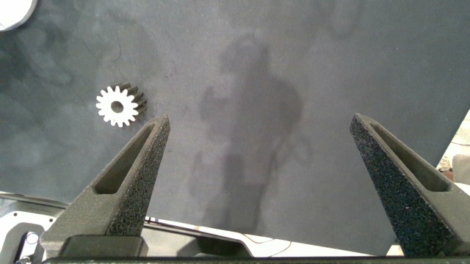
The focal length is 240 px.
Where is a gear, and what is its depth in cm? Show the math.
Position in the image: (121, 105)
Edges: (115, 85), (128, 125)
Apparent size = sqrt((128 - 115)**2 + (125 - 85)**2) = 42 px
Physical size ~ 4.9 cm
Depth = focal length * physical size / apparent size = 240 * 4.9 / 42 = 28.0 cm
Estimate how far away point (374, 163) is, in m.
0.103
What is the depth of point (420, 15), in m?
0.271
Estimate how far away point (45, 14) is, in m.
0.277
